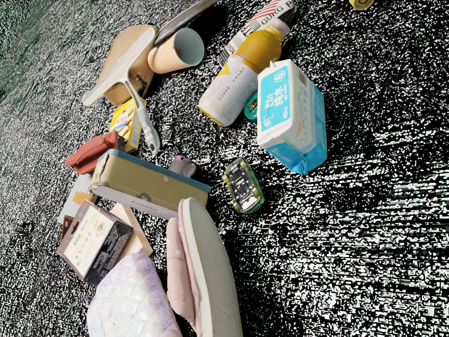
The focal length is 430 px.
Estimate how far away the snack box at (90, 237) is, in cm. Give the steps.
Opposite edges: (115, 216), (80, 279)
Real size ≈ 12.8 cm
Size in the image = √((115 − 80)² + (279 − 216)²) = 72 px
Distance = focal length × real size ÷ size in the image = 430 × 12.8 ÷ 72 = 76.4 cm
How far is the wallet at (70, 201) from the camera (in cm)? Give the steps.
Opposite edges: (88, 173), (61, 224)
Real size ≈ 12.8 cm
Size in the image = √((88 − 61)² + (224 − 173)²) = 58 px
Distance = focal length × real size ÷ size in the image = 430 × 12.8 ÷ 58 = 94.9 cm
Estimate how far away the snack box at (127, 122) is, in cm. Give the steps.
Opposite edges: (121, 104), (133, 151)
Real size ≈ 10.9 cm
Size in the image = √((133 − 121)² + (151 − 104)²) = 49 px
Distance = focal length × real size ÷ size in the image = 430 × 10.9 ÷ 49 = 95.7 cm
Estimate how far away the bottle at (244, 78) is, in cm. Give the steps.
Opposite edges: (282, 20), (211, 119)
Real size ≈ 19.9 cm
Size in the image = √((282 − 211)² + (119 − 20)²) = 122 px
Distance = focal length × real size ÷ size in the image = 430 × 19.9 ÷ 122 = 70.1 cm
